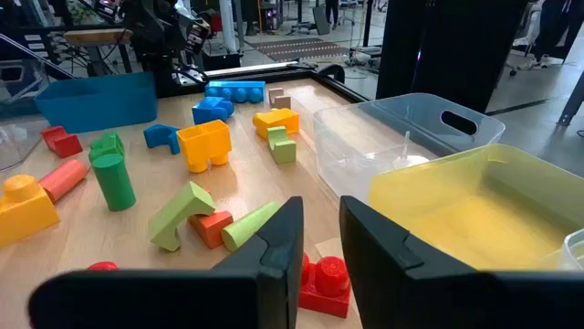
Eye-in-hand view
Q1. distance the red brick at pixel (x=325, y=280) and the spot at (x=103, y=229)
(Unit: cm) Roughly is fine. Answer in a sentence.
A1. I'd say 24 cm.

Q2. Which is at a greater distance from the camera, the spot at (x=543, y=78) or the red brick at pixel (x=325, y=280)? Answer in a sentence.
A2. The more distant is the spot at (x=543, y=78).

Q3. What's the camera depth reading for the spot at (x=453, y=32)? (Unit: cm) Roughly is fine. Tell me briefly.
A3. Maybe 192 cm.

